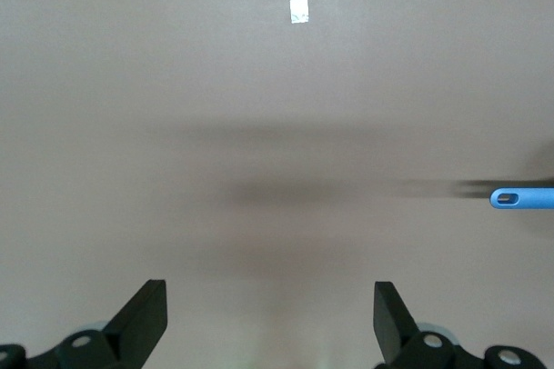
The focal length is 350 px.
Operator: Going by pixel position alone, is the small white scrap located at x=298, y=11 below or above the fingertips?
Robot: above
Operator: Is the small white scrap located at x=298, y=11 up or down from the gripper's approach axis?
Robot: up
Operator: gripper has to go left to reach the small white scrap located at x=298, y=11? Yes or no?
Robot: no
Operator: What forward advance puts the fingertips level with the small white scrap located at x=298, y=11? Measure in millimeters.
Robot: 351 mm
